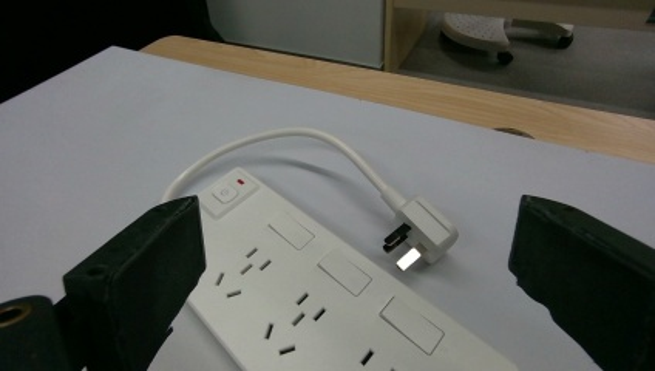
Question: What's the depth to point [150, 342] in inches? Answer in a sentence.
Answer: The distance between the lens and point [150, 342] is 2.7 inches.

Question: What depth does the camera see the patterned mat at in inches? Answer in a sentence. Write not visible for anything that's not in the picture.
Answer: not visible

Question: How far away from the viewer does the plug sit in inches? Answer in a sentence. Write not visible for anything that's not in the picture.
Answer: The distance between the camera and the plug comes out to 7.6 inches.

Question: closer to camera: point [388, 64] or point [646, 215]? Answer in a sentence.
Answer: Point [388, 64] and point [646, 215] differ in depth, and the closer of them is point [646, 215].

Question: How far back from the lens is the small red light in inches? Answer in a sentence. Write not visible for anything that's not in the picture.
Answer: Relative to the camera, the small red light sits at a depth of 9.5 inches.

